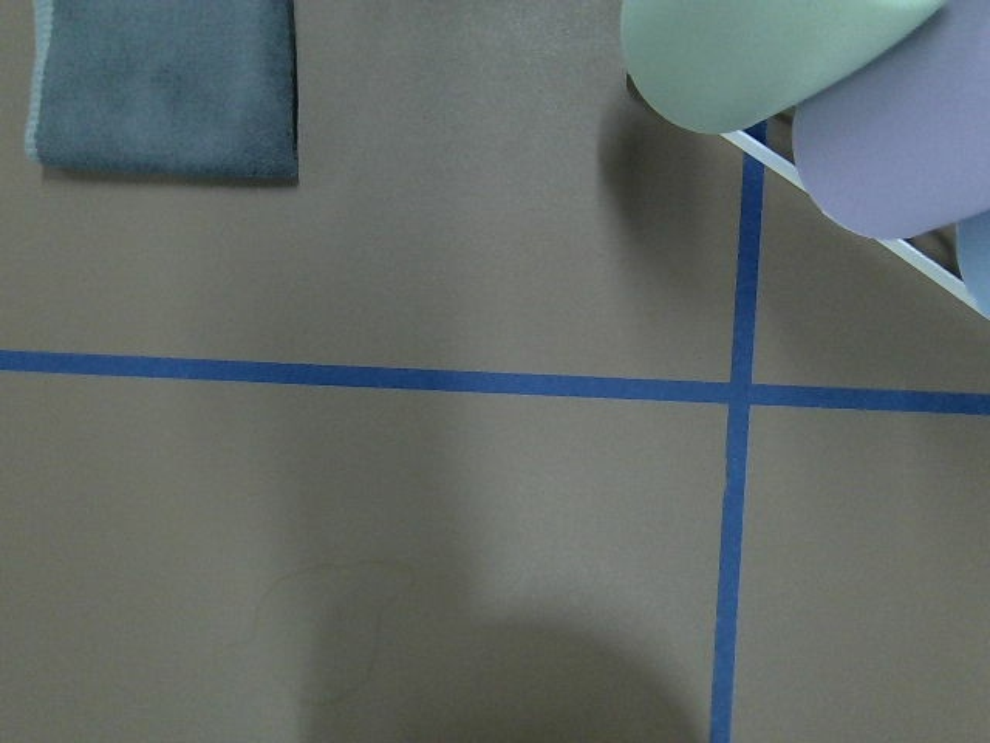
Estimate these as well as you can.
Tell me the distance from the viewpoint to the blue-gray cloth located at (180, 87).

13.1 in

